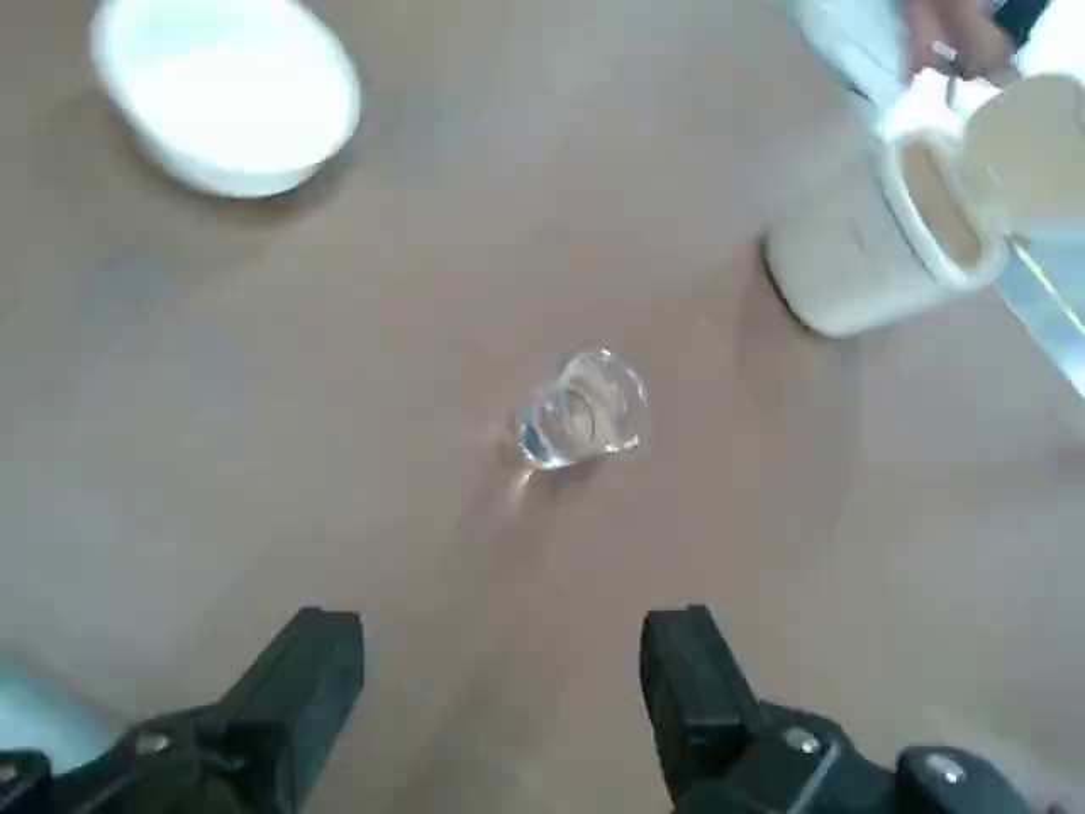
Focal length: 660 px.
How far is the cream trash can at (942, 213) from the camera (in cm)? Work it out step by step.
Physical span ~ 13.0 cm
Edge pixels: (908, 135), (975, 289)
Span in pixels = sqrt((975 - 908)**2 + (289 - 135)**2) = 168 px
Depth = focal length * physical span / span in pixels = 660 * 13.0 / 168 = 51.1 cm
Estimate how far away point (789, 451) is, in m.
0.533
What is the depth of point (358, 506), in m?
0.356
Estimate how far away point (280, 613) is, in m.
0.324
